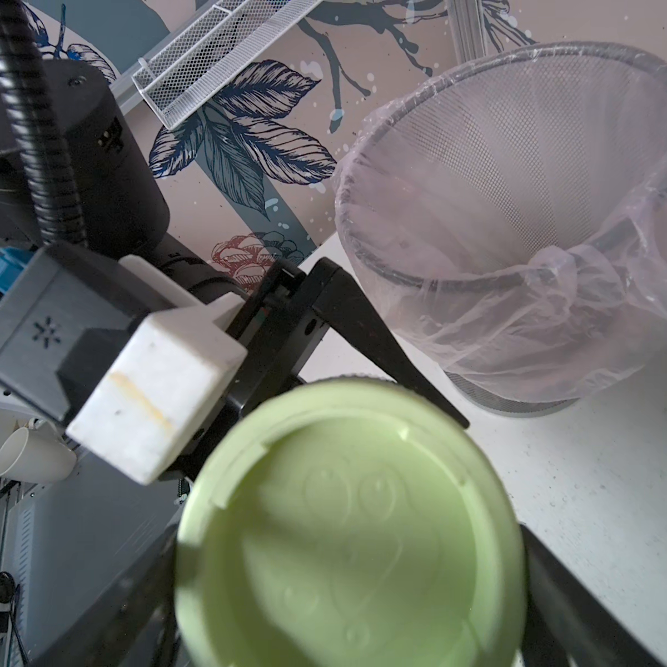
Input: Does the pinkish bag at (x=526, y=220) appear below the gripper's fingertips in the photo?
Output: no
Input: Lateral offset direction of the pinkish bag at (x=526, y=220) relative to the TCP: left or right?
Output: right
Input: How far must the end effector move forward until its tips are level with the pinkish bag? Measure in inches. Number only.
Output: 14.7
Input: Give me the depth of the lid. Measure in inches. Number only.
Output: 3.7
